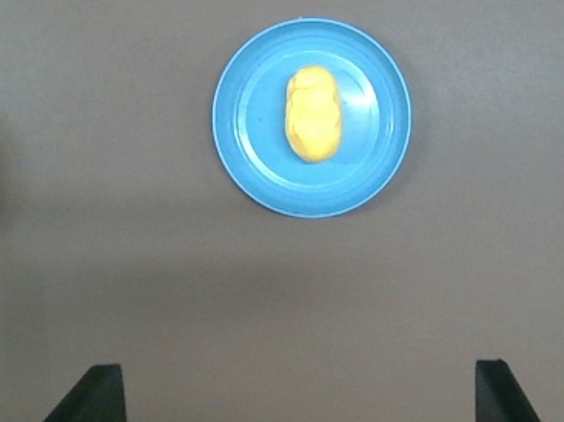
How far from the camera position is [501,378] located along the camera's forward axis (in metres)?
0.134

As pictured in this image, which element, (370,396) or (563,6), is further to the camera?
(370,396)

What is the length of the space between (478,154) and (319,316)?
235 mm

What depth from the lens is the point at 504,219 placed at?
1.954 feet

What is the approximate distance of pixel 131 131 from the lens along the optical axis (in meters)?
0.635

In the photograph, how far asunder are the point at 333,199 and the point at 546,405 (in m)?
0.311

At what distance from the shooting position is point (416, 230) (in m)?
0.610

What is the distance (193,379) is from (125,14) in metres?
0.390

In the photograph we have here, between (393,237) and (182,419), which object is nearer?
(393,237)

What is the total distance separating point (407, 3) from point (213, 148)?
0.248 metres

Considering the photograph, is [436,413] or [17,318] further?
[17,318]

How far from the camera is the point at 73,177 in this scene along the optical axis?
0.650 metres

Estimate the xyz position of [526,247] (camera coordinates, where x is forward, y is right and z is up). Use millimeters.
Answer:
(596, 251, -37)

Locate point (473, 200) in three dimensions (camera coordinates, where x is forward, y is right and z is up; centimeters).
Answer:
(59.7, 19.7, 1.0)

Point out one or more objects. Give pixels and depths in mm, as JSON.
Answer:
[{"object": "potato", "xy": [310, 113], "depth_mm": 552}, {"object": "plate", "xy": [375, 150], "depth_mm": 591}]

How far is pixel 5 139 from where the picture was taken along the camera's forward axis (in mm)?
654

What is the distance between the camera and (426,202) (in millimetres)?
604

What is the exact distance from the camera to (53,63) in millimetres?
635
